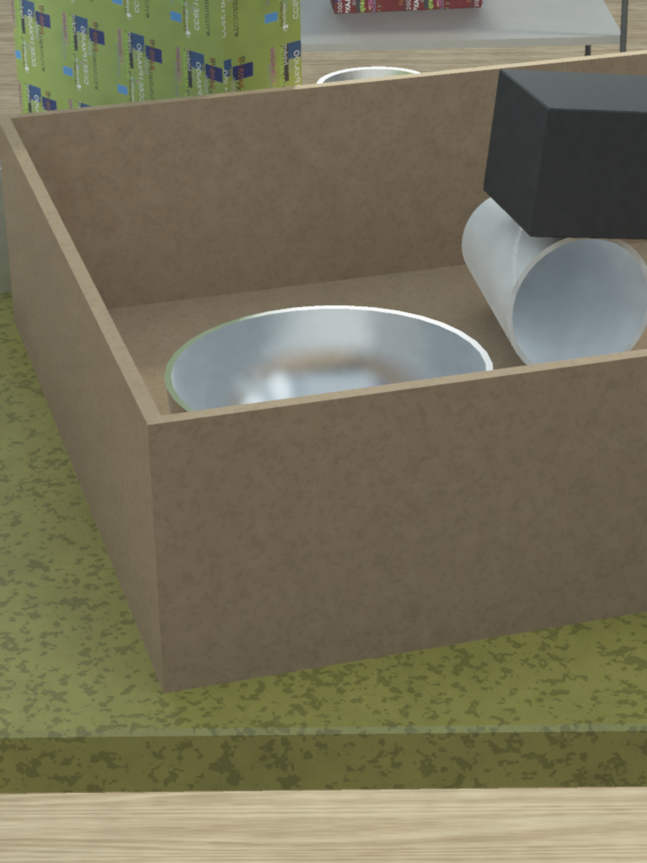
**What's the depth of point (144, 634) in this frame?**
roughly 89.3 centimetres

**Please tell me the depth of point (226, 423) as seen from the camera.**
roughly 82.0 centimetres

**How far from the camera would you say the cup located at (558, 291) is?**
roughly 118.0 centimetres

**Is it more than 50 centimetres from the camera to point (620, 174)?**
yes

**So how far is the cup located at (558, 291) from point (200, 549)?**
roughly 40.2 centimetres

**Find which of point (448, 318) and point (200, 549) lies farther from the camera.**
point (448, 318)

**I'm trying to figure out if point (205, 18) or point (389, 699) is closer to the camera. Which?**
point (389, 699)

